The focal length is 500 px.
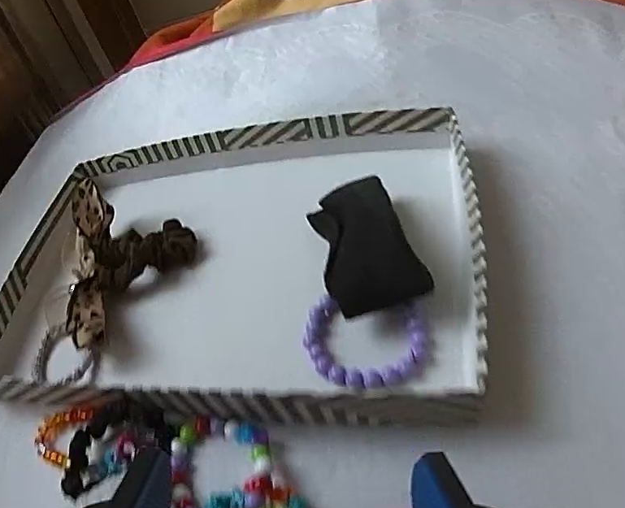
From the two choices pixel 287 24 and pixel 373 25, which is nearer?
pixel 373 25

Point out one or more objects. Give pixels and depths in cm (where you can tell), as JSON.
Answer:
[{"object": "striped-rim white tray", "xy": [472, 232], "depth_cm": 27.1}, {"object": "purple bead bracelet", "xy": [366, 349]}]

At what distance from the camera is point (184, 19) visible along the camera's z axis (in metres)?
0.810

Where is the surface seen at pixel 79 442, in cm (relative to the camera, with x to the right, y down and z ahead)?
(-12.9, 10.1, 23.9)

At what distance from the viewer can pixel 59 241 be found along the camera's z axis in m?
0.383

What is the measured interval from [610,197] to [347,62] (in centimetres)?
24.2

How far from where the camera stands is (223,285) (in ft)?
1.034

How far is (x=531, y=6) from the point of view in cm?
38.8

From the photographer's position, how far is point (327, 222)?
1.017 ft

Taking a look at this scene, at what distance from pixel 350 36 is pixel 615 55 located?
0.241 metres

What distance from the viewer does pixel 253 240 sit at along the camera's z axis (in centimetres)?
33.7

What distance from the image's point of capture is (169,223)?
1.136 ft

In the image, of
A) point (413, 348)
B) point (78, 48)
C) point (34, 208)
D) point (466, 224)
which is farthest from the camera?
point (78, 48)

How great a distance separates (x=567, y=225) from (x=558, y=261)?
0.107 feet

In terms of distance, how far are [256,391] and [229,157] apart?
236 mm

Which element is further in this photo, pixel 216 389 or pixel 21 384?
pixel 21 384

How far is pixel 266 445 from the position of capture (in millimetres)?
224

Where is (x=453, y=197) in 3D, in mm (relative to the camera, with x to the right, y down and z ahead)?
(94, -39, 326)
